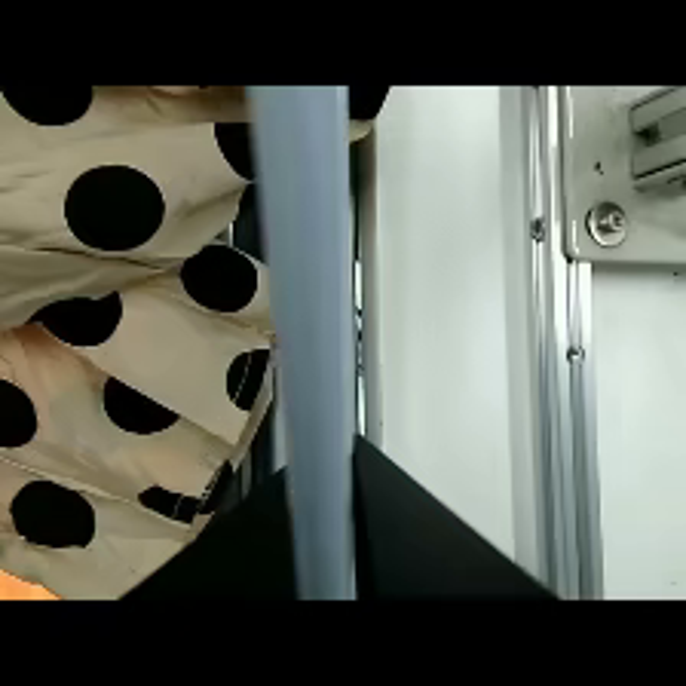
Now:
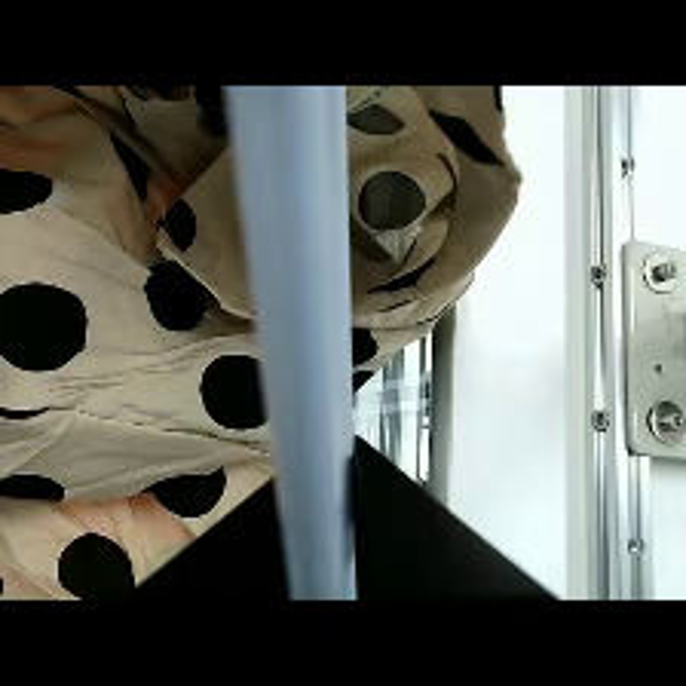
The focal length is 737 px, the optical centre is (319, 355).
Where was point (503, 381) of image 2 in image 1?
[432, 194]
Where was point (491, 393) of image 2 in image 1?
[419, 208]
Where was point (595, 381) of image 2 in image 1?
[531, 186]
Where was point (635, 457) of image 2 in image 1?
[574, 264]
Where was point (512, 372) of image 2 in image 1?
[441, 183]
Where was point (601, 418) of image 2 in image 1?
[539, 226]
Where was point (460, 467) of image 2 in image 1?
[389, 286]
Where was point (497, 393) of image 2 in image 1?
[425, 207]
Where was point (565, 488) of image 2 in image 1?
[502, 301]
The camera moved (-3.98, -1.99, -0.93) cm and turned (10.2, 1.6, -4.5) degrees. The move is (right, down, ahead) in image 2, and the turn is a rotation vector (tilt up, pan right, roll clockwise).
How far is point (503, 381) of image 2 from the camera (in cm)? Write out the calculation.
Same point in image 1: (432, 194)
Lens distortion: small
Corrected for the turn = (432, 194) rotated by (-10.2, -1.6, 4.5) degrees = (416, 336)
Parallax in x = 416 - 503 = -87 px
Pixels from centre = 416 - 319 = 97 px
Depth = (focal length * move right - pixels from centre * move ahead) / parallax = (737 * (-3.98) - 97 * (-0.93)) / (-87) = (-2933.26 - (-90.21)) / (-87) = -2843.05 / (-87) = 32.7 cm
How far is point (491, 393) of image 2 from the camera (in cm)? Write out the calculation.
Same point in image 1: (419, 208)
Lens distortion: small
Corrected for the turn = (419, 208) rotated by (-10.2, -1.6, 4.5) degrees = (402, 349)
Parallax in x = 402 - 491 = -89 px
Pixels from centre = 402 - 319 = 83 px
Depth = (focal length * move right - pixels from centre * move ahead) / parallax = (737 * (-3.98) - 83 * (-0.93)) / (-89) = (-2933.26 - (-77.19)) / (-89) = -2856.07 / (-89) = 32.1 cm
